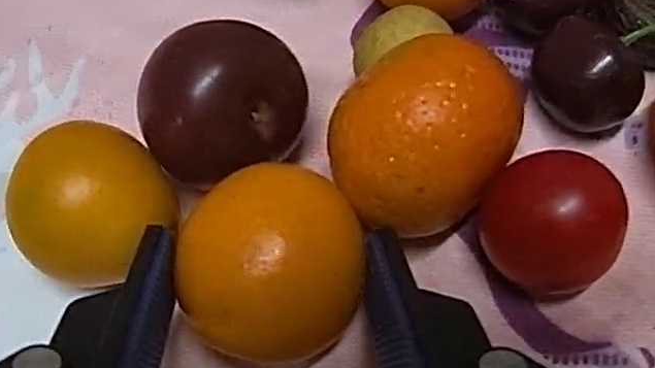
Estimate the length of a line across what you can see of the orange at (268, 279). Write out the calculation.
Physical size ≈ 3.7 cm
Edge pixels: (262, 362), (278, 164)
Size in pixels = √((278 - 262)² + (362 - 164)²) = 199 px
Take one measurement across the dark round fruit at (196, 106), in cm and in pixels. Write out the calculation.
Physical size ≈ 3.7 cm
Edge pixels: (140, 128), (301, 67)
Size in pixels = √((301 - 140)² + (128 - 67)²) = 172 px
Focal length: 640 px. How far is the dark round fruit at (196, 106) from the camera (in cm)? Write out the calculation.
Distance from the camera = focal length × physical size / size in pixels = 640 × 3.7 / 172 = 13.8 cm
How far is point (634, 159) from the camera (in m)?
0.137
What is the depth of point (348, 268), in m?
0.112
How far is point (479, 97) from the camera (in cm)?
11.6
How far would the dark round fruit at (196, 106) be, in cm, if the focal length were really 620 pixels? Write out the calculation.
Distance from the camera = focal length × physical size / size in pixels = 620 × 3.7 / 172 = 13.3 cm
